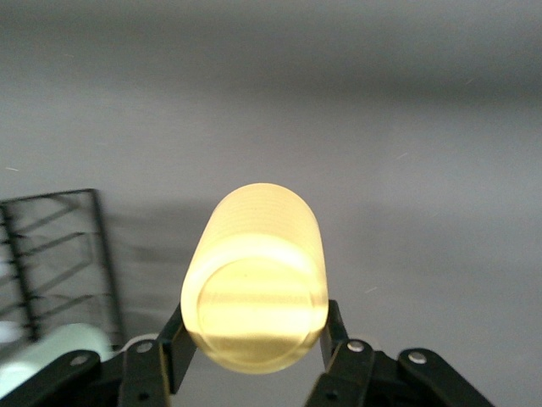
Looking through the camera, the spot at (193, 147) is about 0.406 meters away.
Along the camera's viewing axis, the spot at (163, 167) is 0.413 meters out.
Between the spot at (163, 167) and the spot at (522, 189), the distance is 0.437 meters.
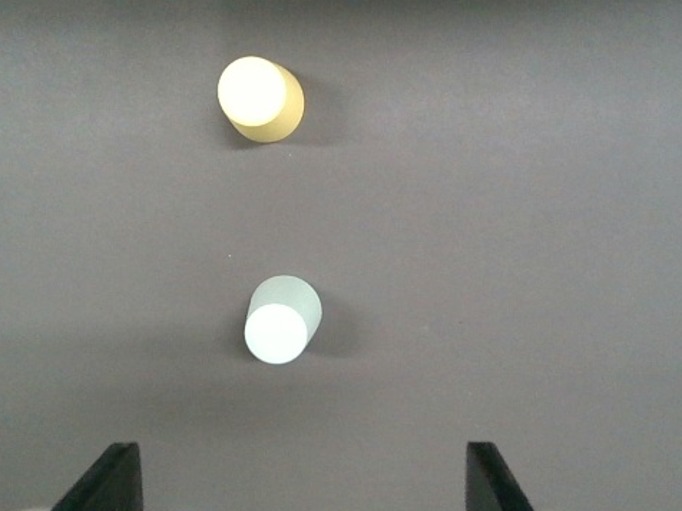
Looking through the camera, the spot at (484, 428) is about 0.599 meters away.
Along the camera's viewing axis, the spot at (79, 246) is 0.572 meters out.
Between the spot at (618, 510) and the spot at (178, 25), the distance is 0.694 meters.
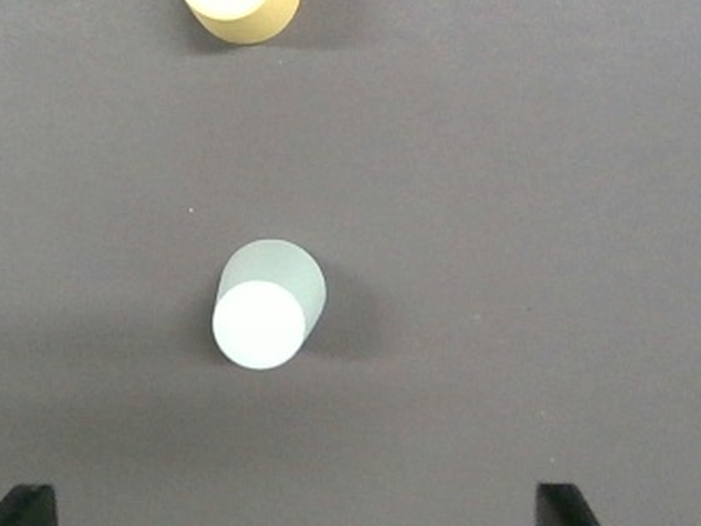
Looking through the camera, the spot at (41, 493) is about 0.149 meters away.
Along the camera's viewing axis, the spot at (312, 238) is 0.576 meters out.
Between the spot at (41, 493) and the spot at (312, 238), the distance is 0.432 meters.
